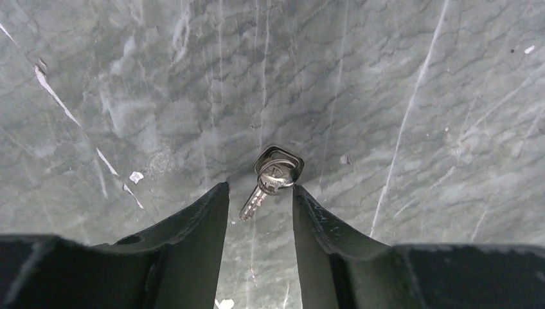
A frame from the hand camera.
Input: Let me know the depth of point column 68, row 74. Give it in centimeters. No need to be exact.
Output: 12 cm
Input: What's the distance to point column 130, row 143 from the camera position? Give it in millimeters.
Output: 136 mm
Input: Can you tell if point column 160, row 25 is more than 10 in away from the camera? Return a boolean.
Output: false
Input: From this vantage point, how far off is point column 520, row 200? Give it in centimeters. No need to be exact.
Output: 18 cm
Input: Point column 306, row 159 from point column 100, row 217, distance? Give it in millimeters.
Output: 122 mm
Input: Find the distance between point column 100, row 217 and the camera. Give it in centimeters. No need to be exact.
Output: 16 cm
